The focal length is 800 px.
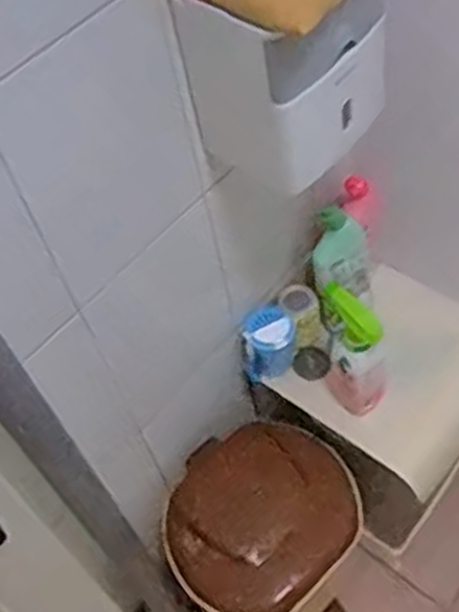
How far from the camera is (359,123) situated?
848mm

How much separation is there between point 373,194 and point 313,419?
0.344 m

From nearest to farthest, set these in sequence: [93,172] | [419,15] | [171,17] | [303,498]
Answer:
[171,17]
[93,172]
[419,15]
[303,498]

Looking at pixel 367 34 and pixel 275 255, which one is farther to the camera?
pixel 275 255

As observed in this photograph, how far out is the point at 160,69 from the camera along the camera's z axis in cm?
78.9

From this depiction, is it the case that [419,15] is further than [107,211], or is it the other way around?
[419,15]

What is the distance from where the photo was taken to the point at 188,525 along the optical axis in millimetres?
1162

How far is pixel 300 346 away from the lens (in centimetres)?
122.6

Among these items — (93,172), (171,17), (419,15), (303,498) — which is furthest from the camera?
(303,498)

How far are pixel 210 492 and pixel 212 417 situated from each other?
103 mm

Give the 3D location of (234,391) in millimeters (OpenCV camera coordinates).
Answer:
(9, 122, 1190)

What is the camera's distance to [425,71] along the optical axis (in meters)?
1.079

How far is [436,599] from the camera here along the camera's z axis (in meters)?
1.342

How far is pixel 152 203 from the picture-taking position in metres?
0.891

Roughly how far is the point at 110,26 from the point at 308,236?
1.762 feet

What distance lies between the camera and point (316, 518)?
1.136 m

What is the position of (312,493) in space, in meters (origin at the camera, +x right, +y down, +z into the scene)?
(0.118, 0.261, 1.154)

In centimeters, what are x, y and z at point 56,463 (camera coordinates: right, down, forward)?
(-18.9, 17.0, 92.2)

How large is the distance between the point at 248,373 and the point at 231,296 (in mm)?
124

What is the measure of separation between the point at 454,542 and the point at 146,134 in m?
0.936

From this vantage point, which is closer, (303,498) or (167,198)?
(167,198)

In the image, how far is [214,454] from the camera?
120.0 centimetres

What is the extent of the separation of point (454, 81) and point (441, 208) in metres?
0.186
